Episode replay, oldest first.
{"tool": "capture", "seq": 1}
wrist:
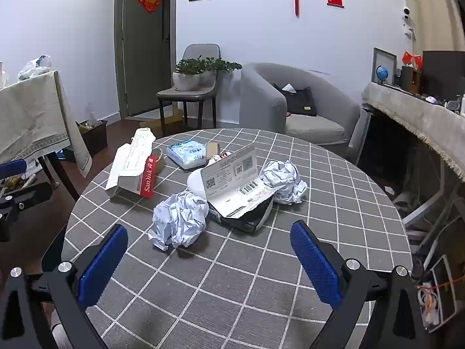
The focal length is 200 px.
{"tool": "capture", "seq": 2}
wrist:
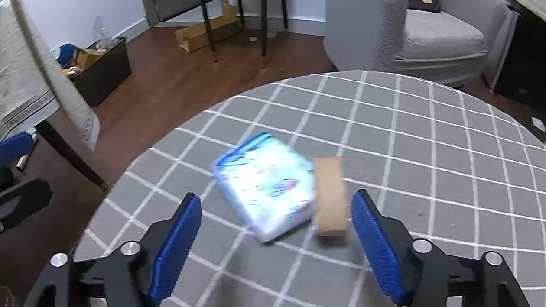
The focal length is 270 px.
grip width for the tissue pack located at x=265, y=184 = 60 mm.
